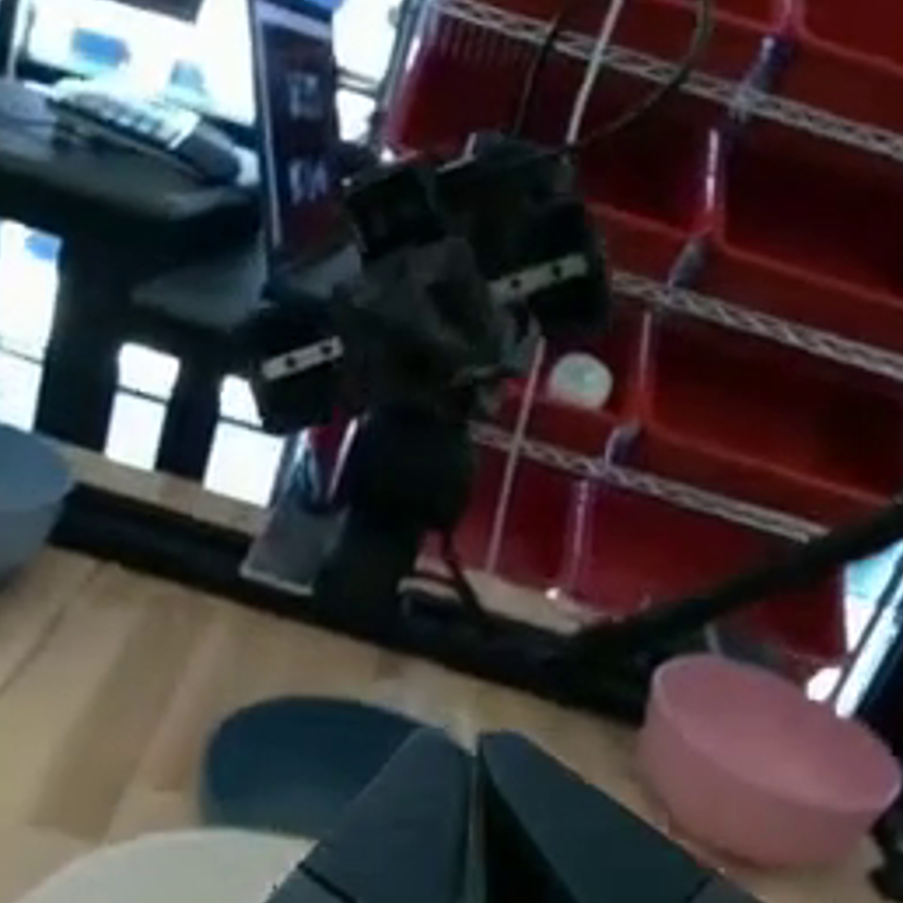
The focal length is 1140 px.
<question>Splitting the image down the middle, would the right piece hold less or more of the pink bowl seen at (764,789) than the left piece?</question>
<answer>More</answer>
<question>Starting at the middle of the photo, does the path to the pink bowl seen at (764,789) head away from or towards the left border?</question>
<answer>Away from</answer>
